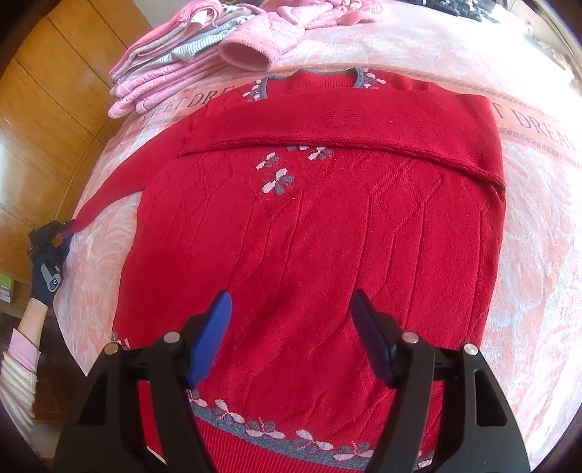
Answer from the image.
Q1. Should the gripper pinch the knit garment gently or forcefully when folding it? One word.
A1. Gently

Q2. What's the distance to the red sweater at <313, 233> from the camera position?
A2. 0.181 meters.

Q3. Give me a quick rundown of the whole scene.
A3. A red knit sweater with a floral pattern is spread out on a light, patterned fabric surface, with its top edge folded over. Folded pink and white cloths are stacked at the top left, and two black gripper fingers reach in from the bottom. On the left, a dark gripper on another arm is at the end of a sleeve.

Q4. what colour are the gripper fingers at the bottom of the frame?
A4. Black

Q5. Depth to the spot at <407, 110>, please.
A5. 0.195 meters.

